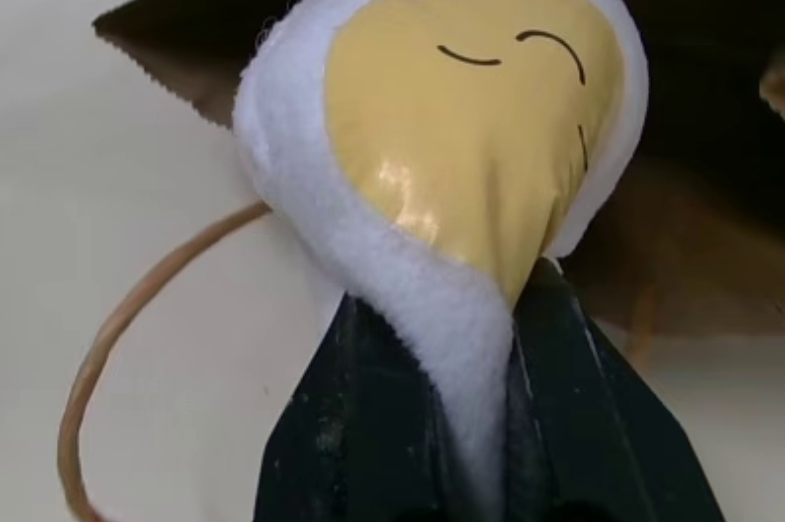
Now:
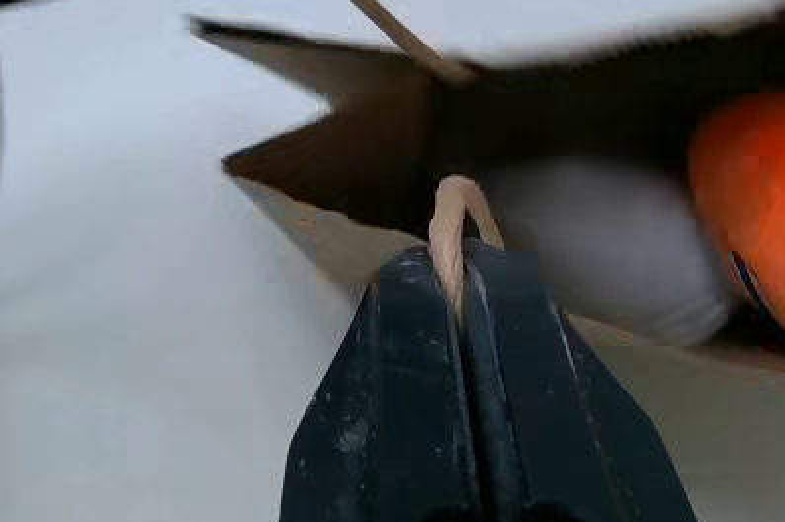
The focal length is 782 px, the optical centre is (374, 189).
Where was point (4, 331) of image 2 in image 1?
out of view
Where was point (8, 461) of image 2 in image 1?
out of view
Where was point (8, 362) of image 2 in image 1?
out of view
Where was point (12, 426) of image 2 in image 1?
out of view
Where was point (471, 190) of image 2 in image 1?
on the gripper
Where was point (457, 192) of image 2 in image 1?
on the gripper
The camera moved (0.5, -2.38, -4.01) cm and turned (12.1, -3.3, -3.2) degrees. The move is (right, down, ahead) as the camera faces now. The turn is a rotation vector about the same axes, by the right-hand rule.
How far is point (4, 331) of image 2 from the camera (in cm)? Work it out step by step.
Same point in image 1: out of view, so can't triangulate
Estimated depth ≈ 32.1 cm
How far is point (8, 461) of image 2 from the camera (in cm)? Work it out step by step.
Same point in image 1: out of view, so can't triangulate
Estimated depth ≈ 27.7 cm
